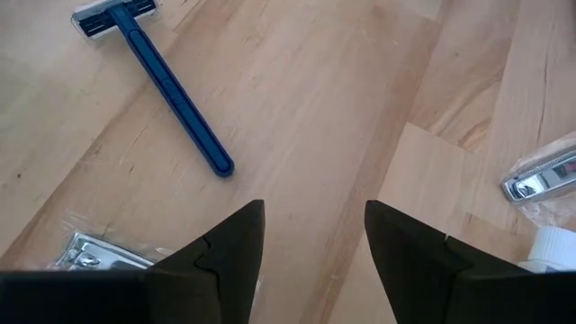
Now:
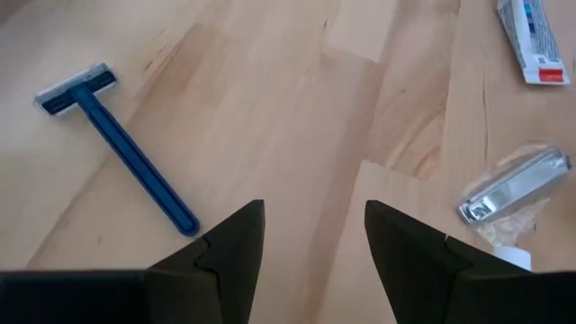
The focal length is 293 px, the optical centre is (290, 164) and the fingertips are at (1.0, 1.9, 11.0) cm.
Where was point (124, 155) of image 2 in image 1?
[162, 84]
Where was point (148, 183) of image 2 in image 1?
[184, 116]
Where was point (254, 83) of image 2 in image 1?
[300, 27]
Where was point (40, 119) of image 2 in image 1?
[76, 40]
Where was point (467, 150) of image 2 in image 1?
[520, 126]
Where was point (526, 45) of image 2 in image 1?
out of view
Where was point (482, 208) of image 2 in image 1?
[529, 187]
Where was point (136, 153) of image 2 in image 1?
[174, 83]
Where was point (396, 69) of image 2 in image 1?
[452, 32]
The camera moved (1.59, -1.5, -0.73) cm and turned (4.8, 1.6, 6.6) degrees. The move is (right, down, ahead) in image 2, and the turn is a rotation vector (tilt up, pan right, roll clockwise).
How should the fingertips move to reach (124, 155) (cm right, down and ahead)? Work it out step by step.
Match in image 1: (162, 84)
Lens distortion: small
With the camera's turn undone = (162, 84) rotated by (-4.8, -1.6, -6.6) degrees = (147, 124)
Shift in y = 124 - 155 = -31 px
Pixels from centre = 124 - 164 = -40 px
Depth = (focal length · move down - pixels from centre · move ahead) / shift = (293 · (-1.5) - (-40) · (-0.73)) / (-31) = (-439.5 - 29.2) / (-31) = -468.7 / (-31) = 15.1 cm
Right of the camera = (x - centre x) · depth / focal length = (124 - 290) · 15.1 / 293 = -8.6 cm
Down from the camera = (y - centre y) · depth / focal length = (155 - 164) · 15.1 / 293 = -0.5 cm
From the fingertips = (right, down, depth) - fingertips = (-8.6, -0.5, 15.1) - (1.0, 1.9, 11.0) = (-9.6, -2.4, 4.1) cm
Between the fingers? no
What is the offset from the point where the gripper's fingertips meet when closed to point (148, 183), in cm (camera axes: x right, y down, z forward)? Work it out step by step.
Match in image 1: (184, 116)
Lens distortion: small
With the camera's turn undone = (184, 116) rotated by (-4.8, -1.6, -6.6) degrees = (172, 153)
Shift in y = 153 - 183 = -30 px
Pixels from centre = 153 - 164 = -11 px
Depth = (focal length · move down - pixels from centre · move ahead) / shift = (293 · (-1.5) - (-11) · (-0.73)) / (-30) = (-439.5 - 8.03) / (-30) = -447.53 / (-30) = 14.9 cm
Right of the camera = (x - centre x) · depth / focal length = (148 - 290) · 14.9 / 293 = -7.2 cm
Down from the camera = (y - centre y) · depth / focal length = (183 - 164) · 14.9 / 293 = 1.0 cm
From the fingertips = (right, down, depth) - fingertips = (-7.2, 1.0, 14.9) - (1.0, 1.9, 11.0) = (-8.2, -0.9, 3.9) cm
Between the fingers? no
